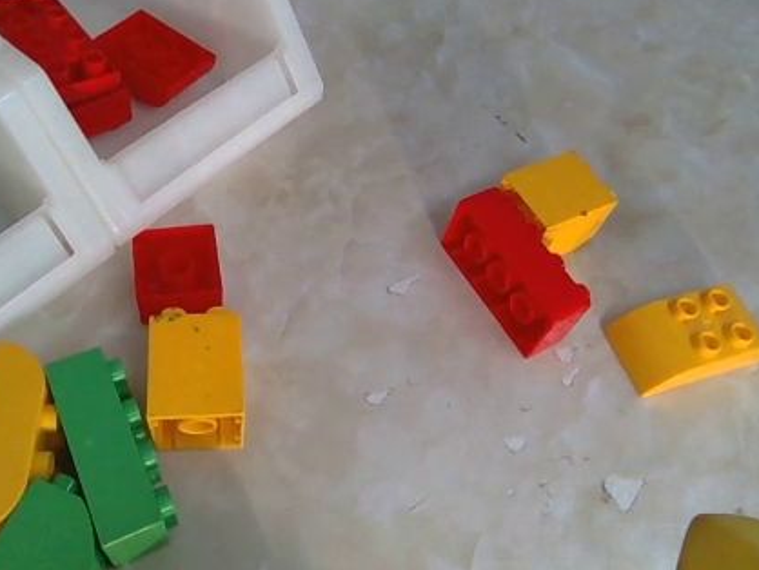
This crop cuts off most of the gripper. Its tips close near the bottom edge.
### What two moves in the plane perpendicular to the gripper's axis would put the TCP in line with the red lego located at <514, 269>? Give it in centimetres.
7.5 centimetres right, 4.4 centimetres down

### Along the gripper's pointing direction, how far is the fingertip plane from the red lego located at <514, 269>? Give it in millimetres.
184 millimetres

